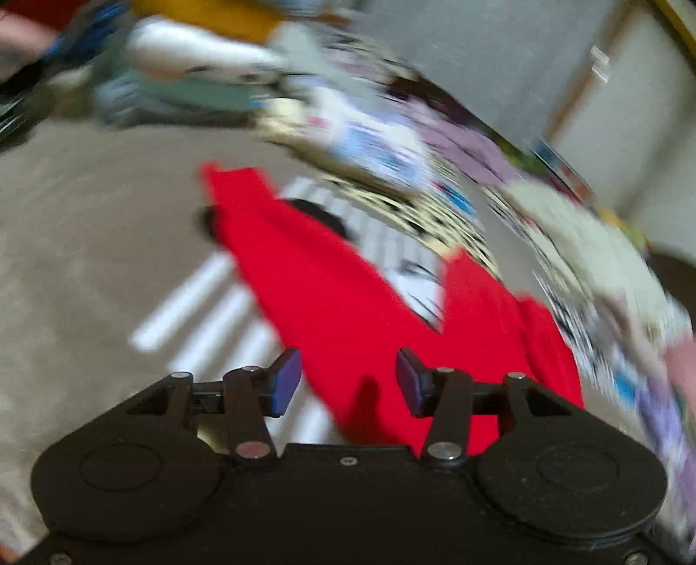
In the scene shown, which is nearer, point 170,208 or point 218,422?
point 218,422

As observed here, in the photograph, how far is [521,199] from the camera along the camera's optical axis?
3.611 feet

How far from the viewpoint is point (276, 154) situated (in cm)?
37.5

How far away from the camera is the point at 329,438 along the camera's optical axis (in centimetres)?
15.2

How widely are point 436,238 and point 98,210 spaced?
0.40 m

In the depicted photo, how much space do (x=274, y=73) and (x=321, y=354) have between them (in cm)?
33.1

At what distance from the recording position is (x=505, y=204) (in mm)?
1142

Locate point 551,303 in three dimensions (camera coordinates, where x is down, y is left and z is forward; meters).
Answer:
(0.048, -0.414, 0.572)

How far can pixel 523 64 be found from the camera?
122.2 cm

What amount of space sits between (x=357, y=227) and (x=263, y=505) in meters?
0.31

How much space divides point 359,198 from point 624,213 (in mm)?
2113

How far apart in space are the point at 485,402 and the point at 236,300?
14.8cm

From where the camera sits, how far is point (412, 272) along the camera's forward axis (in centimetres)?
32.8

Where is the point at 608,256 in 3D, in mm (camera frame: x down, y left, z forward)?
(-79, -888, 849)

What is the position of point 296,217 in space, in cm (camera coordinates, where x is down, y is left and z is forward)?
(-5.1, 4.4, 26.0)

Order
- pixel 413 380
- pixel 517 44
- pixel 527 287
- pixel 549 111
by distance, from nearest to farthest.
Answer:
pixel 413 380
pixel 527 287
pixel 517 44
pixel 549 111

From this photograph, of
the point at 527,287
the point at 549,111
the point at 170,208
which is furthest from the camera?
the point at 549,111

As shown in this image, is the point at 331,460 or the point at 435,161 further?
the point at 435,161

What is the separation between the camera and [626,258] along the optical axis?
86.4 cm

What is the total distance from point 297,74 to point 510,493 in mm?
763

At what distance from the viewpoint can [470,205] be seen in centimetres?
78.3

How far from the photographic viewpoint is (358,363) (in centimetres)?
19.6

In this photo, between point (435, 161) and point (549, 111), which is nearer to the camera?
point (435, 161)
